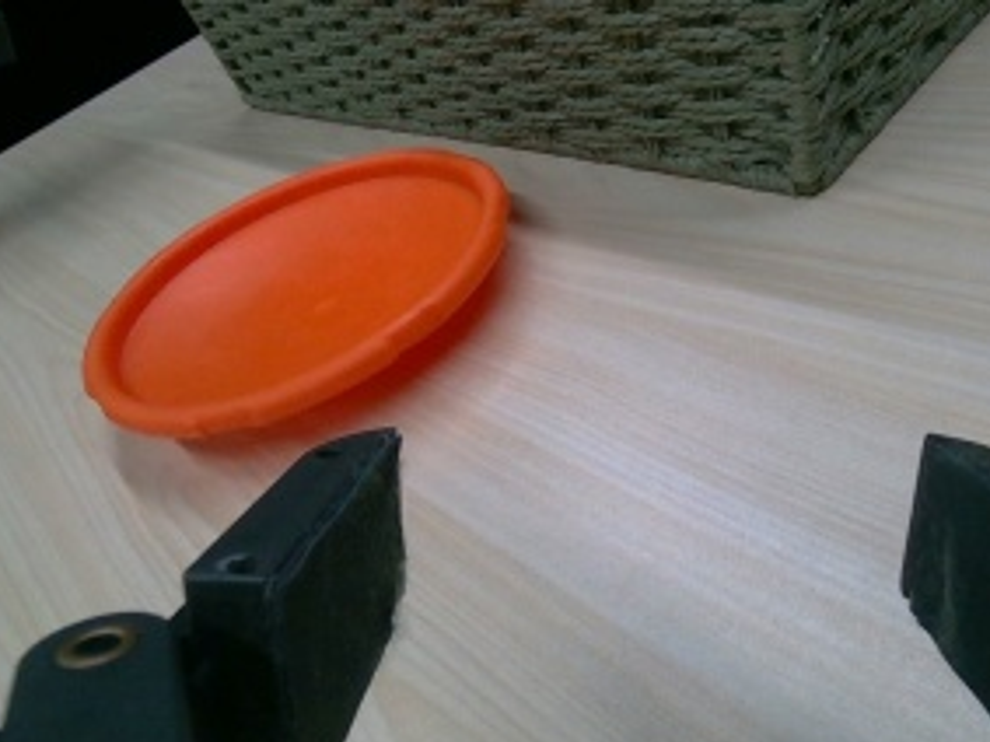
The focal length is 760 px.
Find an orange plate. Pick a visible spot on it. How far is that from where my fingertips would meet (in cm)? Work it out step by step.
Where the fingertips would meet: pixel (639, 464), depth ~ 11.2 cm
Orange plate: pixel (320, 274), depth ~ 28.1 cm
Ahead = object depth - fingertip depth = 28.1 - 11.2 = 16.9 cm
Right of the fingertips ~ -10.5 cm
Down from the fingertips ~ -6.0 cm
Distance = sqrt(ahead**2 + right**2 + down**2) = sqrt(16.9**2 + (-10.5)**2 + (-6.0)**2) = 20.8 cm
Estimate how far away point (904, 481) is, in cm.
15.8
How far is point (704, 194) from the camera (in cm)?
25.0
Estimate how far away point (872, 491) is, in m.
0.16
